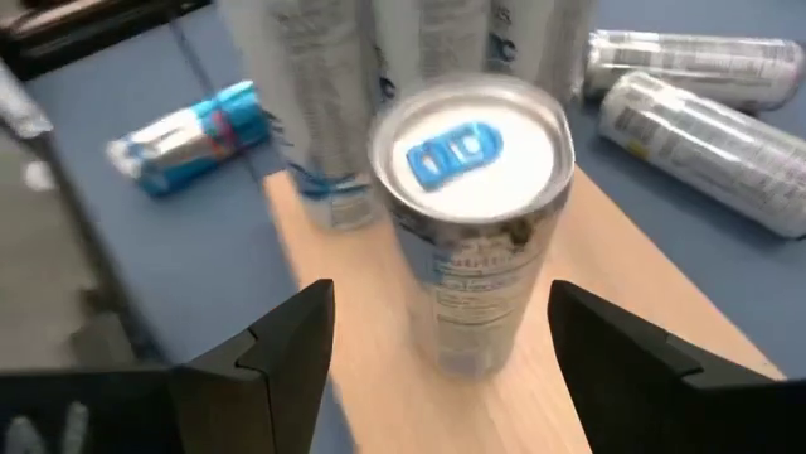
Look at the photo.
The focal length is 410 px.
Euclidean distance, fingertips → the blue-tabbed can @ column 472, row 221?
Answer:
2.8 cm
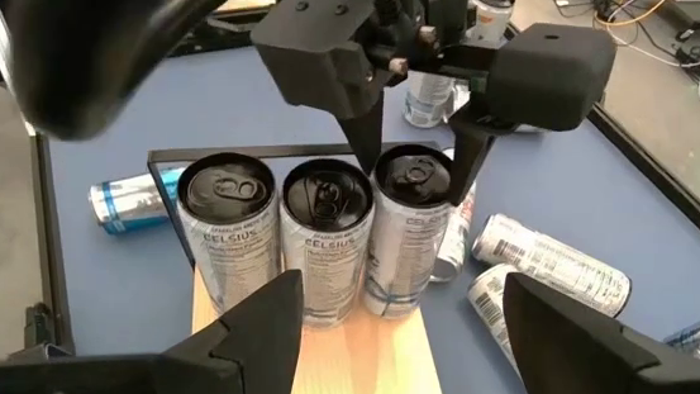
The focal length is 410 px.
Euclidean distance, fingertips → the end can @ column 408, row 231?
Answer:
14.6 cm
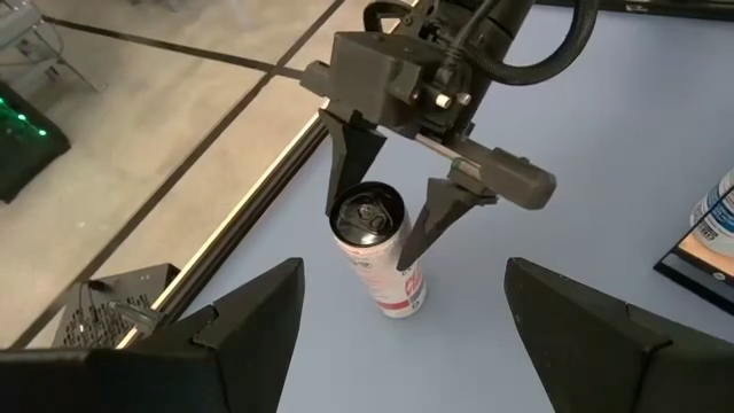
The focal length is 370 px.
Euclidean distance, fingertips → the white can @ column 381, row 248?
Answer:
15.5 cm
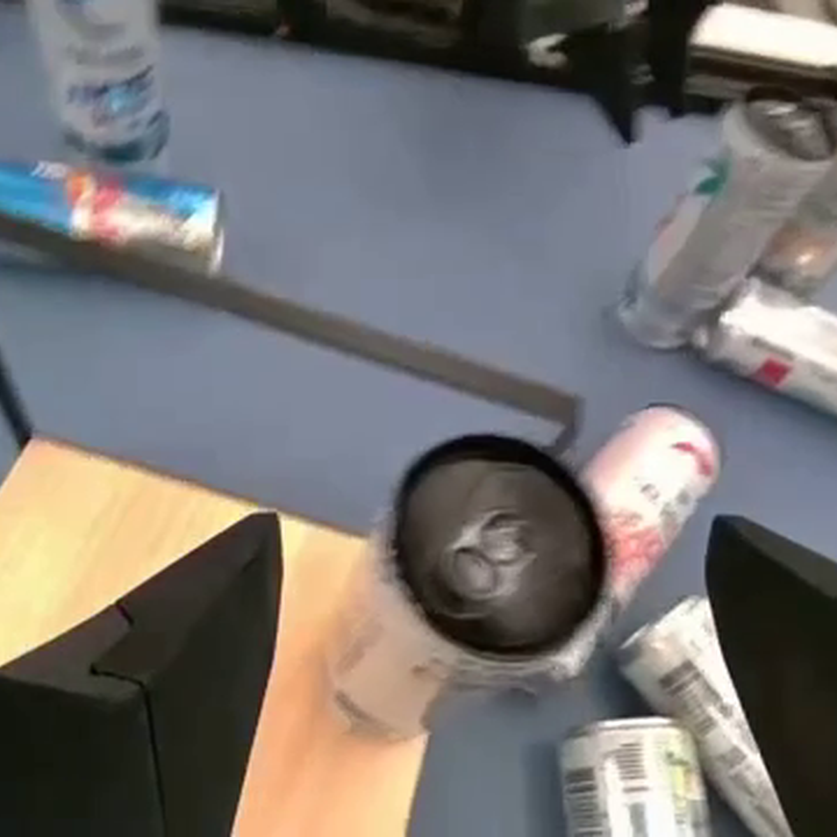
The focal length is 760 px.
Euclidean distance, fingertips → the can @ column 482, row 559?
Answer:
5.8 cm
